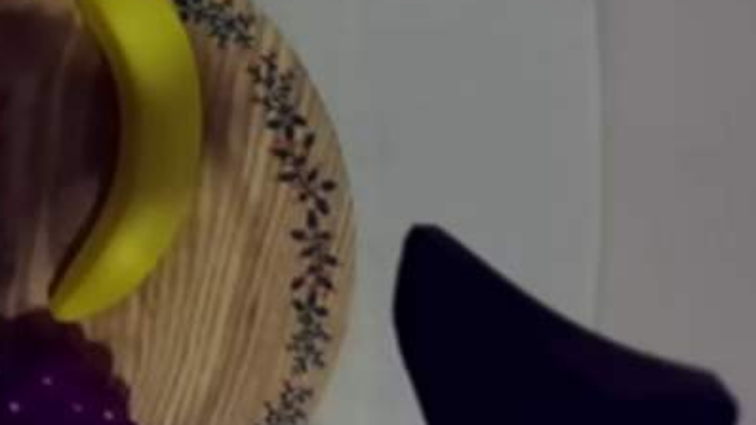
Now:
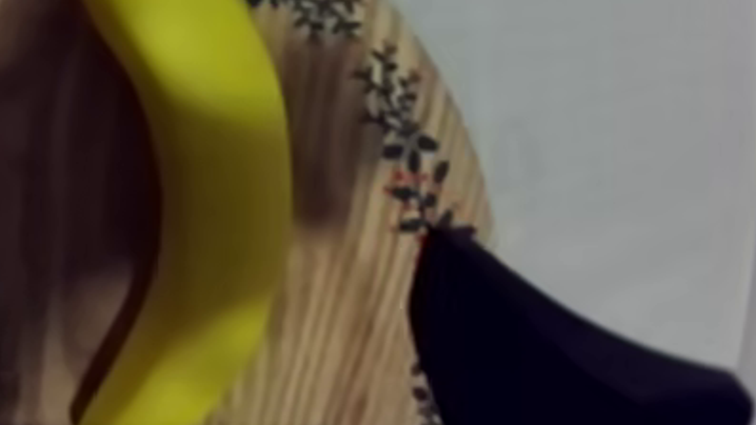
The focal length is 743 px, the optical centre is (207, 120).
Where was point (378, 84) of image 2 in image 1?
[263, 77]
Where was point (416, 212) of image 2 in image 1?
[291, 167]
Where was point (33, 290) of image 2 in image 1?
[31, 197]
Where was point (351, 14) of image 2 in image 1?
[247, 30]
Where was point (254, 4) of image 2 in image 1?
[184, 20]
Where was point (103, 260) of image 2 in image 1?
[79, 180]
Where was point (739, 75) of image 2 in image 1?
[572, 101]
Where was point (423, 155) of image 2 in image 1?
[296, 128]
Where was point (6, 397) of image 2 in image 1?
[6, 274]
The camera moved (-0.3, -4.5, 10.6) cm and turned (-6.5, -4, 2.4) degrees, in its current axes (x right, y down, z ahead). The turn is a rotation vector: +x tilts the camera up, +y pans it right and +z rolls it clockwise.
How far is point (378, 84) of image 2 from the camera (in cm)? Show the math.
In image 1: (263, 77)
Lens distortion: small
Without the rotation = (263, 77) rotated by (6.5, 4, -2.4) degrees = (313, -13)
Shift in y = -13 - 84 = -97 px
Pixels from centre = -13 - 120 = -133 px
Depth = (focal length × move down - pixels from centre × move ahead) / shift = (743 × (-4.5) - (-133) × 10.6) / (-97) = (-3343.5 - (-1409.8)) / (-97) = -1933.7 / (-97) = 19.9 cm
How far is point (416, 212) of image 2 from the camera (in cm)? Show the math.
In image 1: (291, 167)
Lens distortion: small
Without the rotation = (291, 167) rotated by (6.5, 4, -2.4) degrees = (344, 78)
Shift in y = 78 - 212 = -134 px
Pixels from centre = 78 - 120 = -42 px
Depth = (focal length × move down - pixels from centre × move ahead) / shift = (743 × (-4.5) - (-42) × 10.6) / (-134) = (-3343.5 - (-445.2)) / (-134) = -2898.3 / (-134) = 21.6 cm
